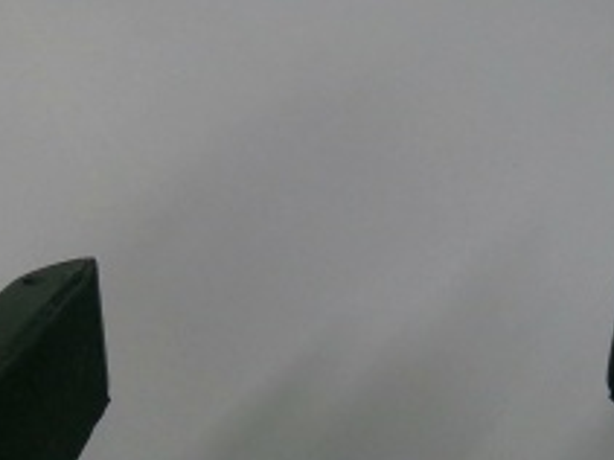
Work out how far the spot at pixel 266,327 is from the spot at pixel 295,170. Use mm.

45 mm

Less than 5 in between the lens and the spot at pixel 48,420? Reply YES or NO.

YES

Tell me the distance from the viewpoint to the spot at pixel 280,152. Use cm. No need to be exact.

17 cm

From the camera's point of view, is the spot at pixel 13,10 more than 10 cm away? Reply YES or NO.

YES

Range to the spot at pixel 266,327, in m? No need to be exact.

0.15 m

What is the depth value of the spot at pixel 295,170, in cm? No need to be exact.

17 cm

